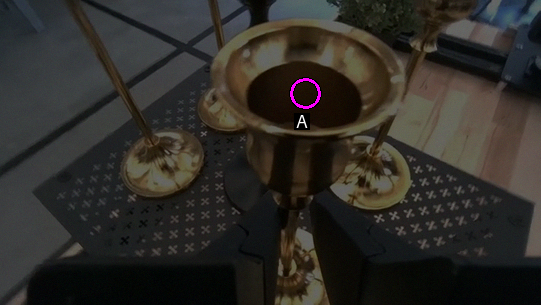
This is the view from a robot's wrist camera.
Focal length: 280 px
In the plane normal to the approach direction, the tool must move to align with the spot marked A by 0 mm to the right and 44 mm up.
